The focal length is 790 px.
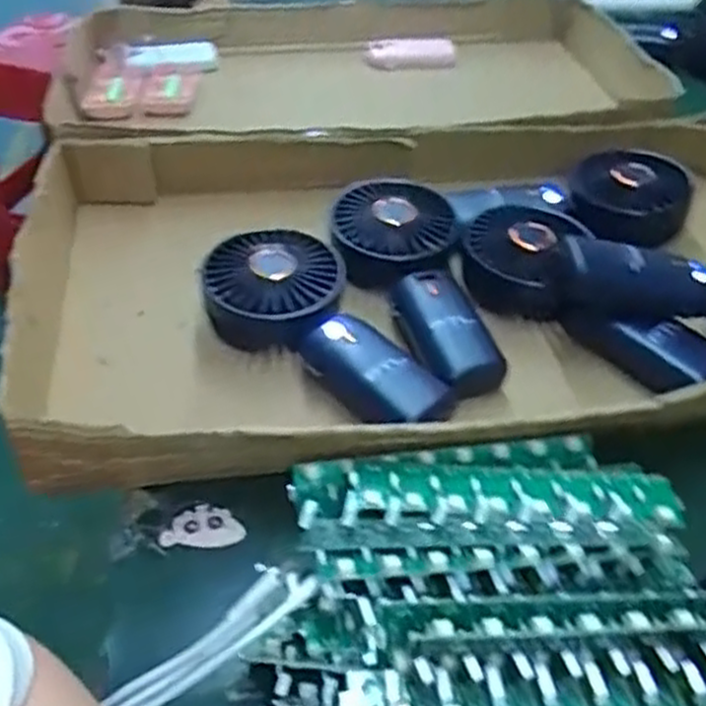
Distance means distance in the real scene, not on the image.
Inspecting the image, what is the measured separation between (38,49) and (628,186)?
1.206 metres

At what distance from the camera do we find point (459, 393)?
458 mm

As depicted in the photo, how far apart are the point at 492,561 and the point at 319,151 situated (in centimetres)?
35.3

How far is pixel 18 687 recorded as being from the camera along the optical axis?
27.8cm

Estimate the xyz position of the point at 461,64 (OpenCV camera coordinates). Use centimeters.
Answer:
(11.4, -30.1, 81.3)

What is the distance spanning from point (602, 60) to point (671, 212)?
268 mm

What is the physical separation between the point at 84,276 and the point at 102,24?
34.2 cm

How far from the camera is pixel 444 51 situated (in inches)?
32.27

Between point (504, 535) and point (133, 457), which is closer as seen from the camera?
point (504, 535)

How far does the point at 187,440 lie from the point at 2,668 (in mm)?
136

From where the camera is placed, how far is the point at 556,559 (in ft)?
1.128

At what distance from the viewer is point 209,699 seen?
1.131 ft

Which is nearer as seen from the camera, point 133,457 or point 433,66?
point 133,457

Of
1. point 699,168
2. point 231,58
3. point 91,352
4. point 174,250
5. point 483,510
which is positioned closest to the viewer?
point 483,510

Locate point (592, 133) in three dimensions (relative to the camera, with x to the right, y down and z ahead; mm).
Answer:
(190, -174, 619)

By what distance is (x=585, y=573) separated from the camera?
1.143 feet

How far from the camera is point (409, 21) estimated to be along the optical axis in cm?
83.1

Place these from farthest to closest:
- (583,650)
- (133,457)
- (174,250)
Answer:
(174,250)
(133,457)
(583,650)

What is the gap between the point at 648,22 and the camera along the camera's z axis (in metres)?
0.868

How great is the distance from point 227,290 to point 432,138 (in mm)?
222

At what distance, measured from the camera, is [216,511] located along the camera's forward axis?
409 millimetres

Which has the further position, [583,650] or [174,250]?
[174,250]

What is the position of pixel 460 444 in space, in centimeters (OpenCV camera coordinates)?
(5.6, 4.7, 40.7)
